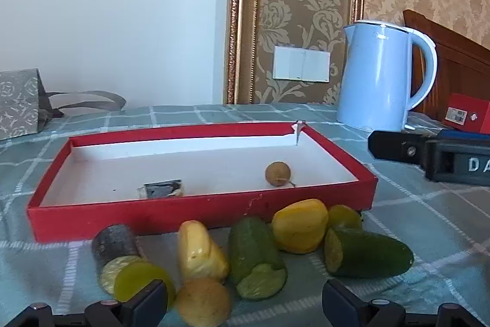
**Question:** Horizontally speaking, is the brown round fruit at (204, 302) between the blue kettle at (374, 100) and the right edge of the image?
**Answer:** No

**Question:** Under the convention that brightness falls off with distance from the lens in a depth image, which object shows up more brightly, the brown round fruit at (204, 302) or the blue kettle at (374, 100)?
**Answer:** The brown round fruit

**Question:** After releasing the blue kettle at (374, 100), which way in the camera image should the wrist move to get to the brown round fruit at (204, 302), left or right?
**Answer:** Left

**Question:** If the image centre were the origin and the x-axis pointed left, would the red box at (319, 168)'s x value be positive or negative?
**Answer:** Negative

